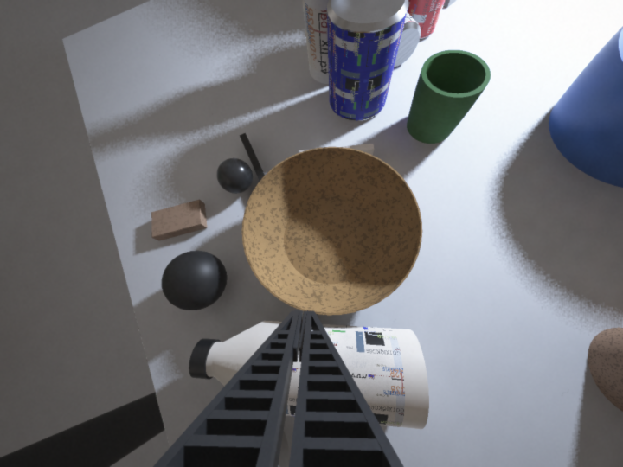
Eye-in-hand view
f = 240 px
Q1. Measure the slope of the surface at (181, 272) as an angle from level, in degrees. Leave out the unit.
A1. 7

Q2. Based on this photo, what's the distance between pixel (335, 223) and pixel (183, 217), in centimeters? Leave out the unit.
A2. 17.3

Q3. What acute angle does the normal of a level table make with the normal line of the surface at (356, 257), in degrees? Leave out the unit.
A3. 0

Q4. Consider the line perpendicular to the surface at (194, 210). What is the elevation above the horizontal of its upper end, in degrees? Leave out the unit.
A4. 90

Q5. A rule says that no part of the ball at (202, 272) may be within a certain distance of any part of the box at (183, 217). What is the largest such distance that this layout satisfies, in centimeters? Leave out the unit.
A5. 3.9

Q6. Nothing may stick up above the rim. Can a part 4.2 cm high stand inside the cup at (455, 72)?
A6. Yes.

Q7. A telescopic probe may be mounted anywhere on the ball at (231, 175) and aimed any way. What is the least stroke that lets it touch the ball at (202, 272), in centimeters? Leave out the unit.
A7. 7.4

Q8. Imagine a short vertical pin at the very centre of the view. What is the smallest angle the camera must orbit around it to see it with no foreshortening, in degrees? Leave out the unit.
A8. 70

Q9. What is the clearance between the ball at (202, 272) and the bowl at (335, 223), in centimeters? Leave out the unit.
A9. 3.3

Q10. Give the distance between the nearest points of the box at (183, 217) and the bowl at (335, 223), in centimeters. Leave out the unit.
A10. 7.1

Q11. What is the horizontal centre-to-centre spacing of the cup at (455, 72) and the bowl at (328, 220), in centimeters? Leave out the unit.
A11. 19.1

